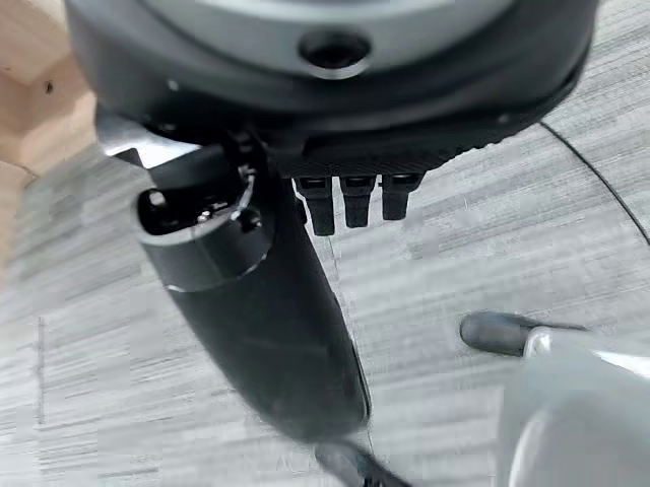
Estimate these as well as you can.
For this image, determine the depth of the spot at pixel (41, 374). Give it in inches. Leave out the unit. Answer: 39.1
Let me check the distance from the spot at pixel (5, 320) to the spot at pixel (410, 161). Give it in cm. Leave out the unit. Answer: 166.5
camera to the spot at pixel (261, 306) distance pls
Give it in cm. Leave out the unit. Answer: 6.9
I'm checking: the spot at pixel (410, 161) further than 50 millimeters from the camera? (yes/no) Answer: yes
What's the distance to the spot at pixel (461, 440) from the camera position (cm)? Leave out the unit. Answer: 51.5
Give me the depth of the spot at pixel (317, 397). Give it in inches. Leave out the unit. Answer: 3.5
